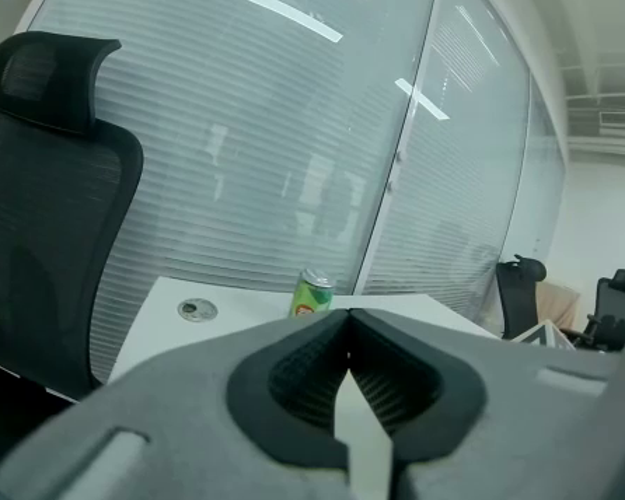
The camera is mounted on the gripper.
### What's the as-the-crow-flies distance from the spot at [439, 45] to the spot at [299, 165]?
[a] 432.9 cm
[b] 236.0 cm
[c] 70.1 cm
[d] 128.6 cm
c

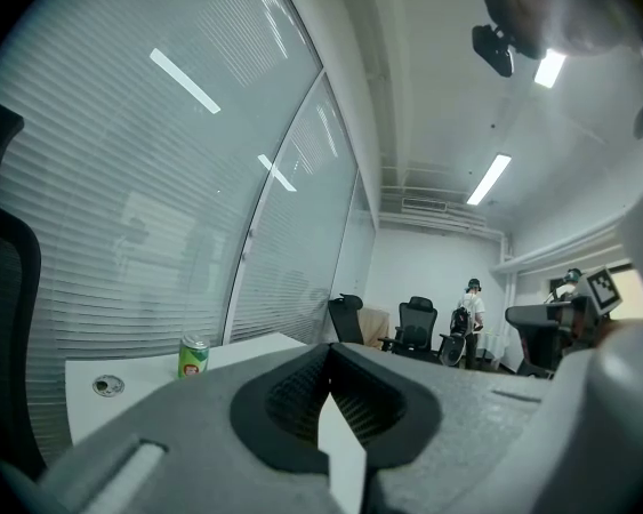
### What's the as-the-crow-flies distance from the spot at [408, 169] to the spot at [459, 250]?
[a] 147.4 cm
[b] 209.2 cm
b

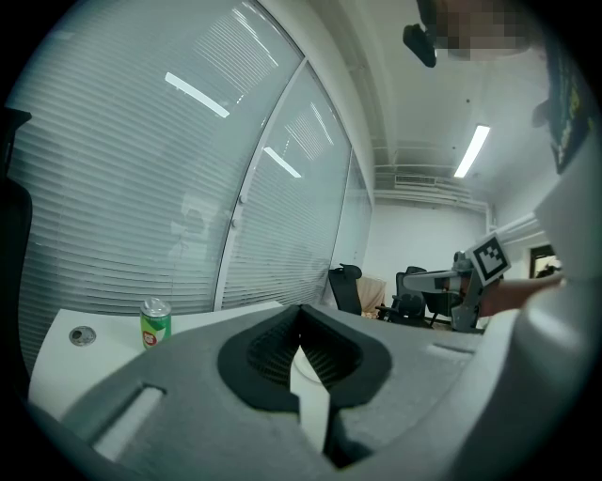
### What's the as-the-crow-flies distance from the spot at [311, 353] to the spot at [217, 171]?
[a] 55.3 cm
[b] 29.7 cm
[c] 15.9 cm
a

